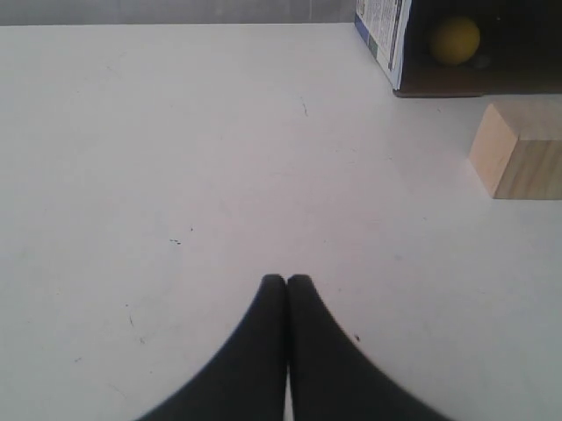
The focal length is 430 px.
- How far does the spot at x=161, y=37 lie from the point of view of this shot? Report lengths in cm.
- It's about 67.4 cm away.
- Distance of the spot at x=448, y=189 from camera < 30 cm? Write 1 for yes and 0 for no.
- 0
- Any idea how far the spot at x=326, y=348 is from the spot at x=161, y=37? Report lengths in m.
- ~0.679 m
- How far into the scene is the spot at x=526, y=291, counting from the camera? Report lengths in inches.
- Somewhere near 12.6 in.
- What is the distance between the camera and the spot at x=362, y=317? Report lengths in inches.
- 11.5 in, roughly.
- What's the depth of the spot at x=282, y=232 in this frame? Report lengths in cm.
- It's roughly 35.9 cm from the lens.
